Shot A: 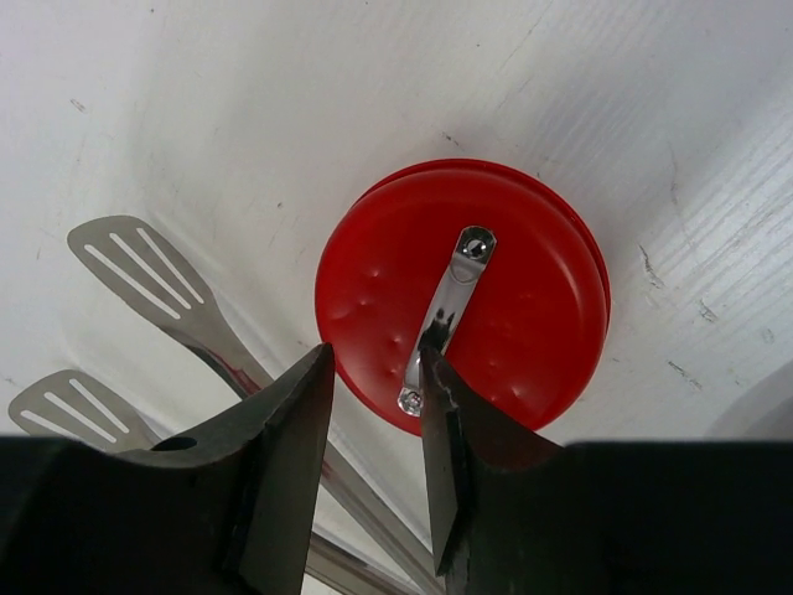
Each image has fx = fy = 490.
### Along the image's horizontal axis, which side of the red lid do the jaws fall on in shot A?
left

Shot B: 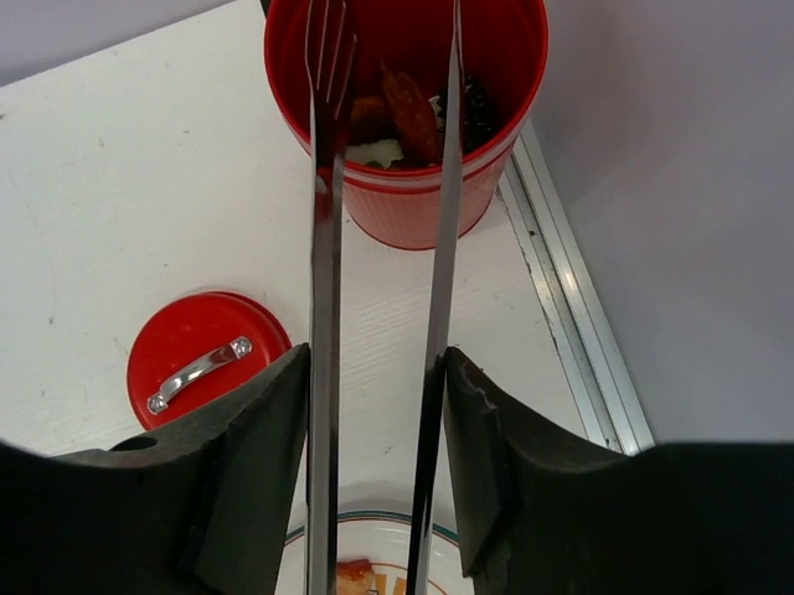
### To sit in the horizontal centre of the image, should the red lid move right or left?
right

